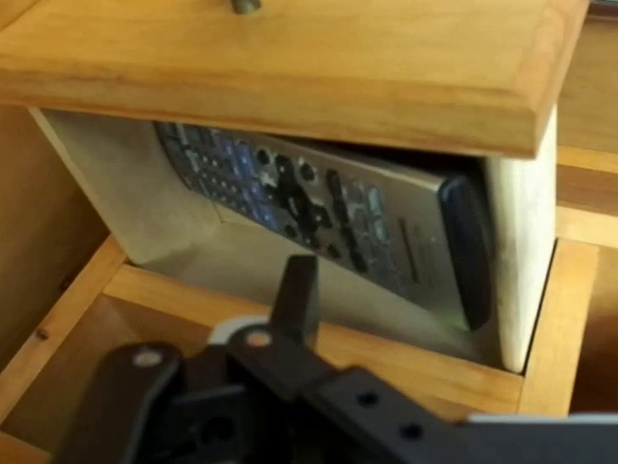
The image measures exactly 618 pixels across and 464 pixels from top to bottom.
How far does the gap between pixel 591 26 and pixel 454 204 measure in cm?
25.2

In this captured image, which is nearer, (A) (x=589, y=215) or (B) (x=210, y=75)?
(B) (x=210, y=75)

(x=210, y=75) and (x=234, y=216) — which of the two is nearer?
(x=210, y=75)

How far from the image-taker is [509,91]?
0.465ft

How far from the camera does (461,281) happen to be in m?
0.182

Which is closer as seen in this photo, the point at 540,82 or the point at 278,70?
the point at 540,82

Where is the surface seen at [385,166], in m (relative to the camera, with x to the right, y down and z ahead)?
(0.022, -0.018, 0.174)

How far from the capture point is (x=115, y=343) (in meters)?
0.319

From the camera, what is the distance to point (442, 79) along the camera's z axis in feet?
0.496

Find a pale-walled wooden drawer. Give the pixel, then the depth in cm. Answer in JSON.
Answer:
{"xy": [292, 38], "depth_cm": 18.4}

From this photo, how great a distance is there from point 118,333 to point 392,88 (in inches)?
8.54

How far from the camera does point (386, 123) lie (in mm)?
160

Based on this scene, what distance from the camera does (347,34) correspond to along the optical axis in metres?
0.178

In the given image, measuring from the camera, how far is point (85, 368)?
0.998 ft

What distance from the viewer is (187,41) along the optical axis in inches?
7.84

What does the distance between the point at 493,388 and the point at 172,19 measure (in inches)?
6.88

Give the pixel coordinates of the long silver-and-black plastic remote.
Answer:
(325, 213)

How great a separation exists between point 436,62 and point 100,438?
0.116 meters

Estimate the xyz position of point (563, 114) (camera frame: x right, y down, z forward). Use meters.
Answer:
(0.169, -0.078, 0.399)
